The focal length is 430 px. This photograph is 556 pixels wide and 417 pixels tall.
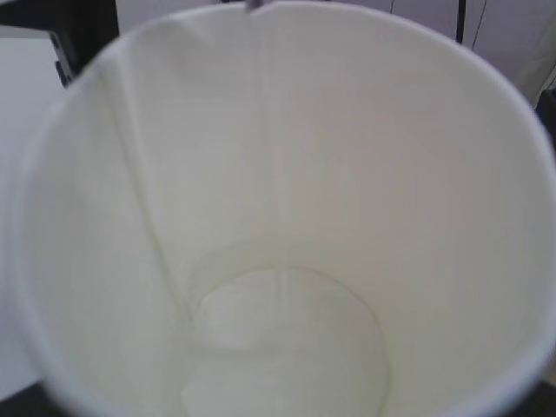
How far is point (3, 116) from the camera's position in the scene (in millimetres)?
381
